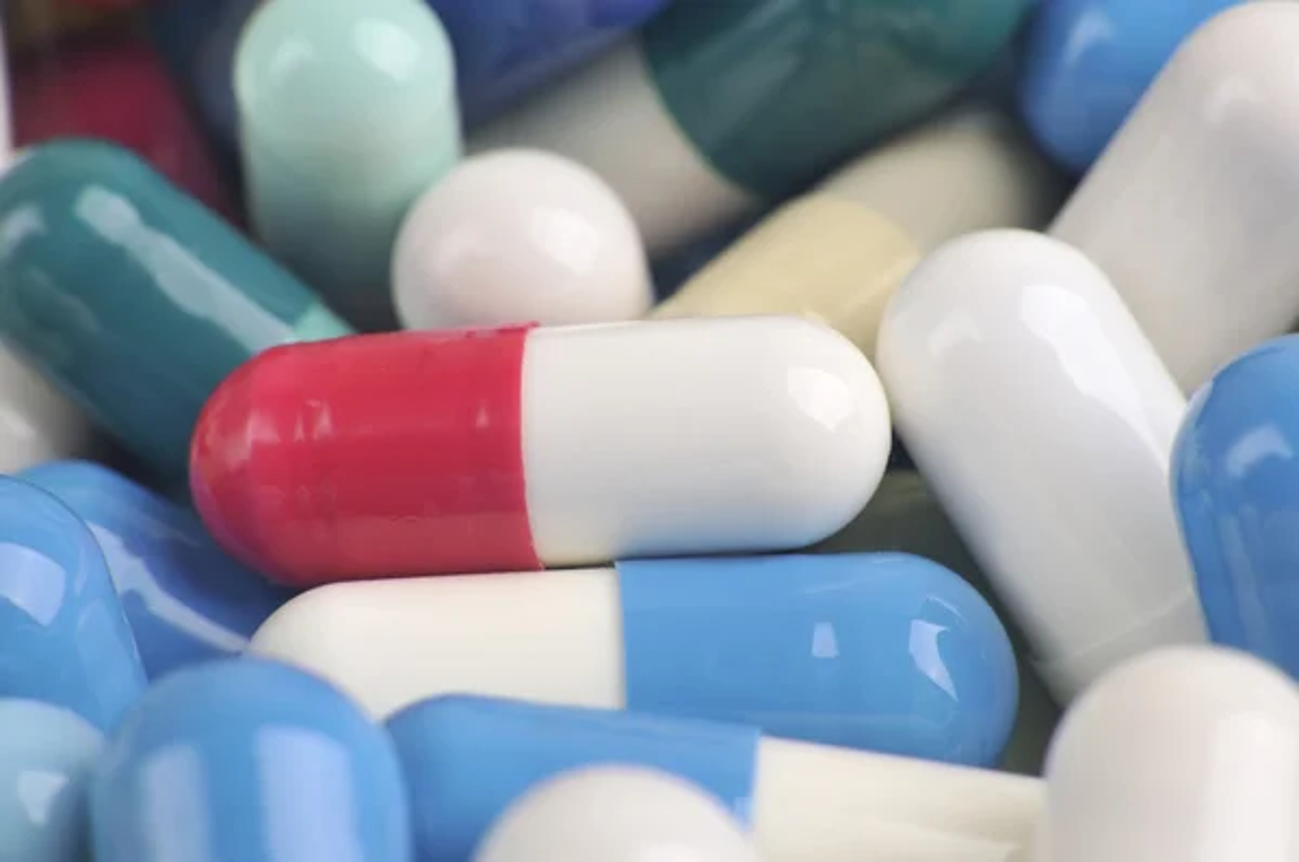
How much distance separates the camera from the red and white capsule @ (x=535, y=447)?
(A) 34 millimetres
(B) 67 millimetres
-> B
How much distance separates the camera from the white capsule half @ (x=1044, y=442)?
(A) 36 millimetres
(B) 127 millimetres
(C) 68 millimetres
(D) 237 millimetres
-> C
How far does the camera sit from the blue and white capsule @ (x=687, y=646)?
(A) 66 millimetres
(B) 133 millimetres
-> A
What is the distance between the camera and the surface at (x=644, y=410)?
(A) 109 millimetres
(B) 67 millimetres
-> B
Does the cream colored capsule @ (x=877, y=226) sit beyond the 140 millimetres mark from the camera?
(A) No
(B) Yes
-> A
